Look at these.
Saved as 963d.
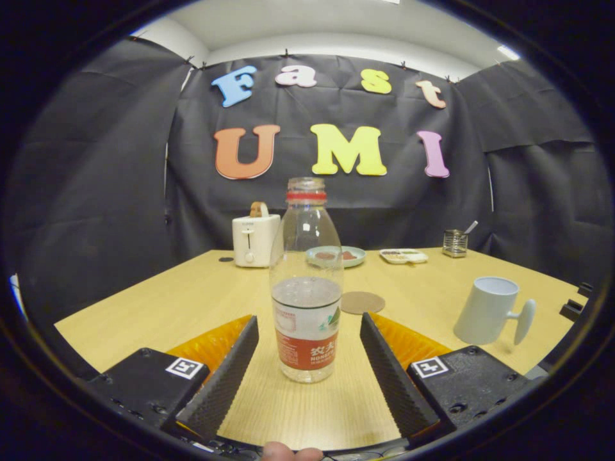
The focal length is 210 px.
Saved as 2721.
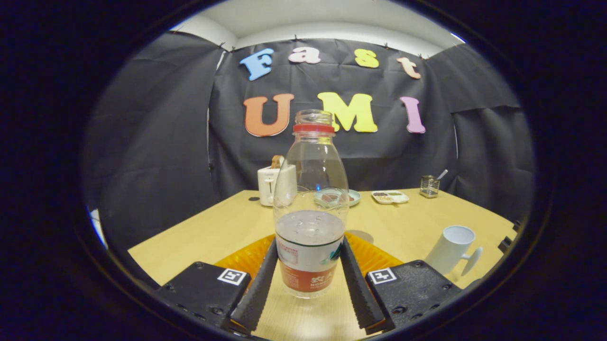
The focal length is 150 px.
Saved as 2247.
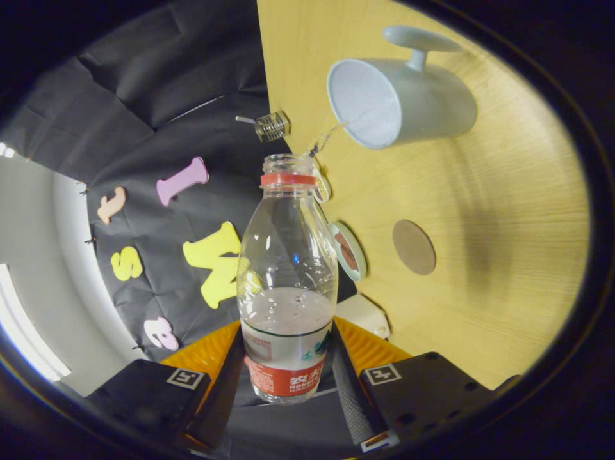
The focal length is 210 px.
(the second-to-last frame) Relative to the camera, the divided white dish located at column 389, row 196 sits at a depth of 60 centimeters.
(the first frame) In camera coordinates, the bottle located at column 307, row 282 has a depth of 14 centimeters.
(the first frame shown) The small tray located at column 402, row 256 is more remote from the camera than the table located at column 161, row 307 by 34 centimeters.
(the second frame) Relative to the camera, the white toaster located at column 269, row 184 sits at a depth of 57 centimeters.
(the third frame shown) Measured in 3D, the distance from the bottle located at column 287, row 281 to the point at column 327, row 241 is 3 centimeters.
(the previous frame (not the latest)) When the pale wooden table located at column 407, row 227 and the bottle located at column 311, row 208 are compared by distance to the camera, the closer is the bottle.
